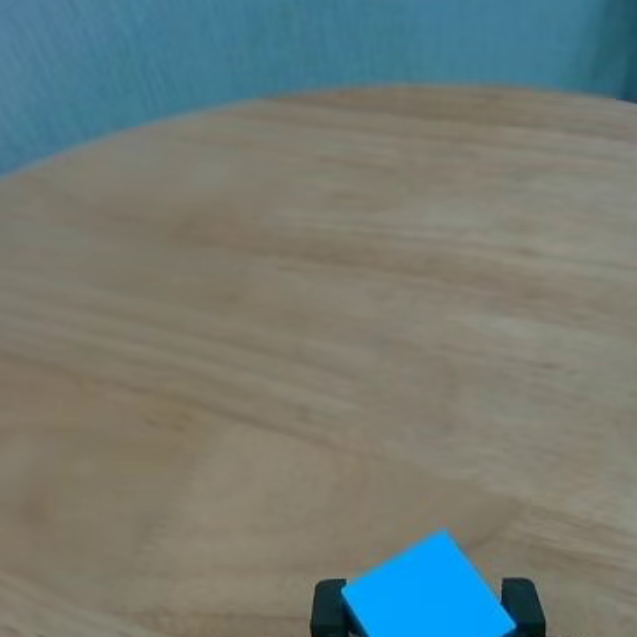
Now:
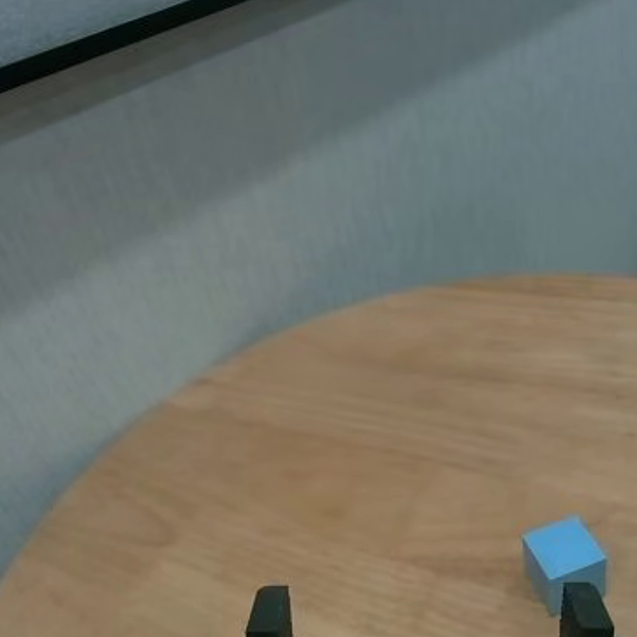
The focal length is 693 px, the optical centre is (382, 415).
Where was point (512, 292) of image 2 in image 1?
[377, 112]
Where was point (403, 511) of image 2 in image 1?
[149, 511]
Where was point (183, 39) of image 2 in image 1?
out of view
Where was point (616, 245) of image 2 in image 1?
[539, 63]
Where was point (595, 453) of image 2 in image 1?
[488, 399]
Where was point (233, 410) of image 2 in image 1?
out of view
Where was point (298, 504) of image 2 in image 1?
out of view
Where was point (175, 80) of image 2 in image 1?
out of view
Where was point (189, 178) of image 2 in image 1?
out of view
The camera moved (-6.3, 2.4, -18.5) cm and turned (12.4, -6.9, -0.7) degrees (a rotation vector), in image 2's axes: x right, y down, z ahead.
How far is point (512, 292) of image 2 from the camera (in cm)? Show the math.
In image 1: (377, 112)
Lens distortion: small
With the camera's turn undone = (377, 112) rotated by (-12.4, 6.9, 0.7) degrees = (461, 277)
Shift in x = 461 - 512 = -51 px
Pixels from centre = 461 - 382 = 79 px
Depth = (focal length * move right - pixels from centre * move ahead) / shift = (693 * (-6.3) - 79 * (-18.5)) / (-51) = (-4365.9 - (-1461.5)) / (-51) = -2904.4 / (-51) = 56.9 cm
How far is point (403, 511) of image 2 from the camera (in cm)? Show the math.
In image 1: (149, 511)
Lens distortion: small
With the camera's turn undone = (149, 511) rotated by (-12.4, 6.9, 0.7) degrees = (227, 663)
Shift in x = 227 - 403 = -176 px
Pixels from centre = 227 - 382 = -155 px
Depth = (focal length * move right - pixels from centre * move ahead) / shift = (693 * (-6.3) - (-155) * (-18.5)) / (-176) = (-4365.9 - 2867.5) / (-176) = -7233.4 / (-176) = 41.1 cm
